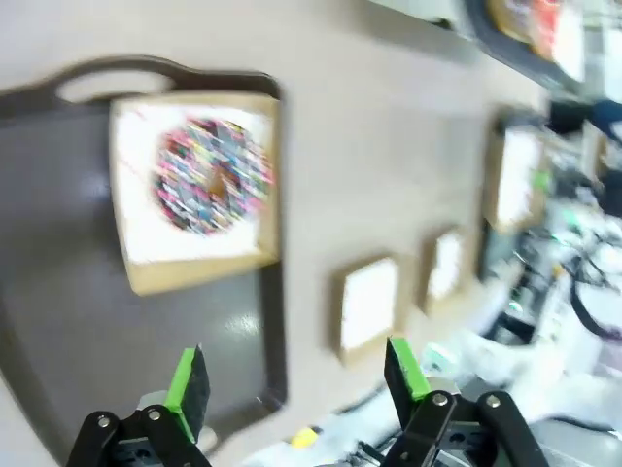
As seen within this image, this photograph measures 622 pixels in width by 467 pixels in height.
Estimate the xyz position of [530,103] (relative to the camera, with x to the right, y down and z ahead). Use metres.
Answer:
(0.591, -0.359, 0.745)

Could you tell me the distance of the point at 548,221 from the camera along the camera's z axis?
84.84 inches

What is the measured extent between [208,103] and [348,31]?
20.3 centimetres

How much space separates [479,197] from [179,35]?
614 millimetres

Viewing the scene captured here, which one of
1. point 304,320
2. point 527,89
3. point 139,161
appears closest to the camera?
point 139,161

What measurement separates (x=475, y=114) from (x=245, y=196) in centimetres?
49.8

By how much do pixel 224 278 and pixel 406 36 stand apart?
385 millimetres

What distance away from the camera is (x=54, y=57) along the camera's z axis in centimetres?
19.2

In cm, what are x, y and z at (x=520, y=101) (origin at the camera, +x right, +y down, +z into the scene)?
(52.1, -33.5, 69.5)

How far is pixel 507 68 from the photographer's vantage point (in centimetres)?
61.7

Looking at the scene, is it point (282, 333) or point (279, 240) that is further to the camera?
point (282, 333)

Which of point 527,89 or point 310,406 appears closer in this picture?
point 310,406

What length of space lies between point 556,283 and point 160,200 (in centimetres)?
292.4

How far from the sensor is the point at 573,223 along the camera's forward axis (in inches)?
90.57

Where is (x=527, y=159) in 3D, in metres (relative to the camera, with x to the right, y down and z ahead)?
(0.365, -0.134, 0.489)

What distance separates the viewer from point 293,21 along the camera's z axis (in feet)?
1.007

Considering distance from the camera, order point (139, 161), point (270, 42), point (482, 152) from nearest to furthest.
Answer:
point (139, 161), point (270, 42), point (482, 152)

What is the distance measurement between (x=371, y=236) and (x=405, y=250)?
0.301 feet

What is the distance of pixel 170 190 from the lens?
248 mm

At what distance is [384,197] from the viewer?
462mm

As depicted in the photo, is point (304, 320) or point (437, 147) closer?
point (304, 320)

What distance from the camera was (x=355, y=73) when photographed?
1.221ft

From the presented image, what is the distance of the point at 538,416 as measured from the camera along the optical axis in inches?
27.14
